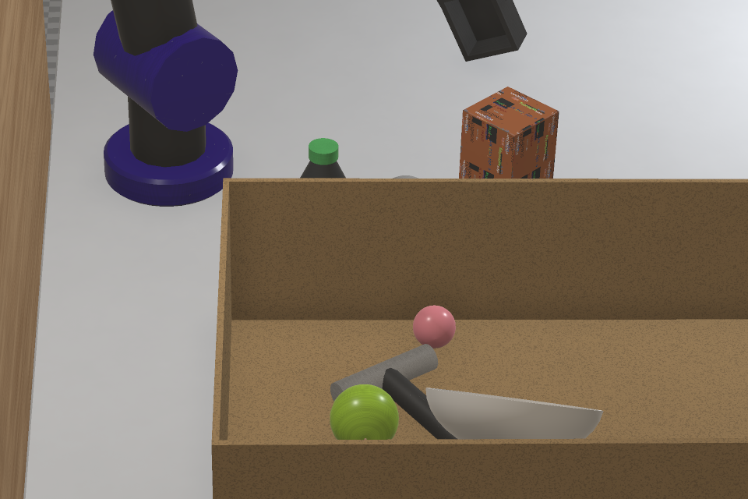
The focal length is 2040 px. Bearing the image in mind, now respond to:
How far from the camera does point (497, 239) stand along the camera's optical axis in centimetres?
202.2

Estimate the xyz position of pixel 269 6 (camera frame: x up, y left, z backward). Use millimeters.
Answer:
(313, 135, -2630)

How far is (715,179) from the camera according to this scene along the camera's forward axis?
1997 mm

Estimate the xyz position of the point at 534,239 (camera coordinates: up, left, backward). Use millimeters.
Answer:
(10, -160, -2024)

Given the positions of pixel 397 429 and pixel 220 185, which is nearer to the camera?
pixel 397 429

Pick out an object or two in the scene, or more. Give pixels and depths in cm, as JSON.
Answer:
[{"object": "ball", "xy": [434, 326], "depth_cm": 200.9}]

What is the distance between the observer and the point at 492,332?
206.0 cm

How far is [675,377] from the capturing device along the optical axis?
2007 millimetres

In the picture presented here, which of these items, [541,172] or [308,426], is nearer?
[308,426]

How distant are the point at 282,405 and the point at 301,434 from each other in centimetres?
4.8

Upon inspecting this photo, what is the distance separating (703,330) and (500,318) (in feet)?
0.677

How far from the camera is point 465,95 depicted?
245.6 centimetres

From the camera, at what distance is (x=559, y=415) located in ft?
5.832

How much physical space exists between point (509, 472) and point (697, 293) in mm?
470

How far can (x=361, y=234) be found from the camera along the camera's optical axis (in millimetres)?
2012

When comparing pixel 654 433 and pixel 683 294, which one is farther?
pixel 683 294

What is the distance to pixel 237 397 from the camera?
196.4 cm

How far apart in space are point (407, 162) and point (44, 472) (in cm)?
64.5
